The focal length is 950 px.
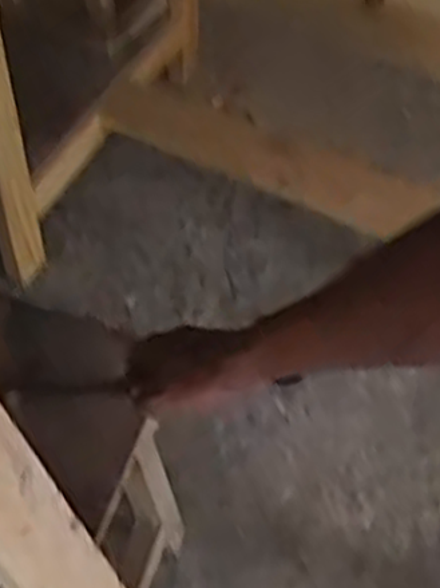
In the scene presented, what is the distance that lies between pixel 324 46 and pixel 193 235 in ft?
1.56

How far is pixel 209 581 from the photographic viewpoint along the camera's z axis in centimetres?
127.4

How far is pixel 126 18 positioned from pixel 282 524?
1019mm

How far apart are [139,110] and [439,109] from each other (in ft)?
1.85

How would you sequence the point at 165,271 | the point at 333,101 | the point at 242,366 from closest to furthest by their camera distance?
the point at 242,366, the point at 165,271, the point at 333,101

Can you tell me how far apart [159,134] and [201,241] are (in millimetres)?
200

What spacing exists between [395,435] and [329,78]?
695 mm

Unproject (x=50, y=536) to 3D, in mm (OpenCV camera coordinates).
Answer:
(-119, 168, 689)

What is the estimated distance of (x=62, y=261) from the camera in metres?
1.58

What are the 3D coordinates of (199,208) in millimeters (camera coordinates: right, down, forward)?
(-34, -148, 1631)

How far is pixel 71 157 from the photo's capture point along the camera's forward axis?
146.6 centimetres

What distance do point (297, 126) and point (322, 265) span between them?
27.6 centimetres

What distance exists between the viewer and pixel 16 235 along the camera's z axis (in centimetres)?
147.3

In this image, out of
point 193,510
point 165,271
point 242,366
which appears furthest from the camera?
point 165,271

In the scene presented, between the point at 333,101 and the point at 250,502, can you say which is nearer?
the point at 250,502

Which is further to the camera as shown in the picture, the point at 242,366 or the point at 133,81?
the point at 133,81

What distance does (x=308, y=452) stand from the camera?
4.509ft

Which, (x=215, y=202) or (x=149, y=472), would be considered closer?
(x=149, y=472)

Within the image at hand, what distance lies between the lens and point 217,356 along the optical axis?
2.296 feet

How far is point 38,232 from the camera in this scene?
1501 millimetres

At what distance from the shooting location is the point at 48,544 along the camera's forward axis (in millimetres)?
688

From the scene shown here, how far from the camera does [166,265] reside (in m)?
1.53

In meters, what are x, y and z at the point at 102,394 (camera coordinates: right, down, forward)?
(-0.102, 0.086, 0.837)
